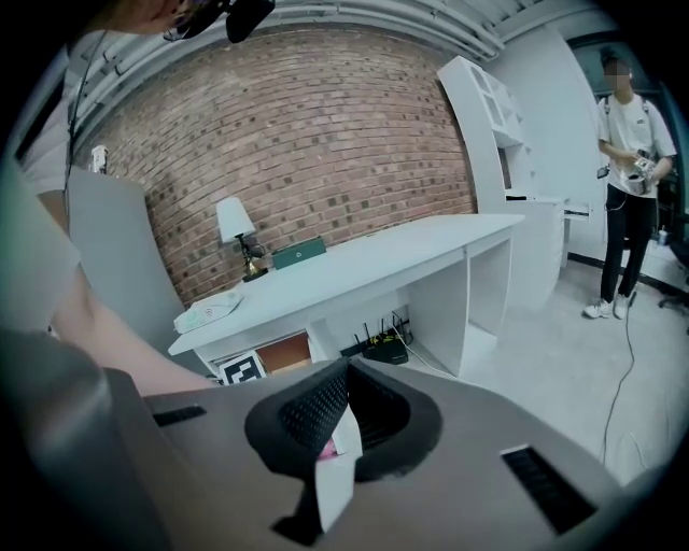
distance camera to pixel (491, 313) ... 72.9 cm
pixel (371, 196) range from camera ... 91.6 cm
how much farther pixel (259, 216) is than pixel (258, 320) ... 50.2 cm
pixel (286, 259) z distance from camera ... 73.6 cm
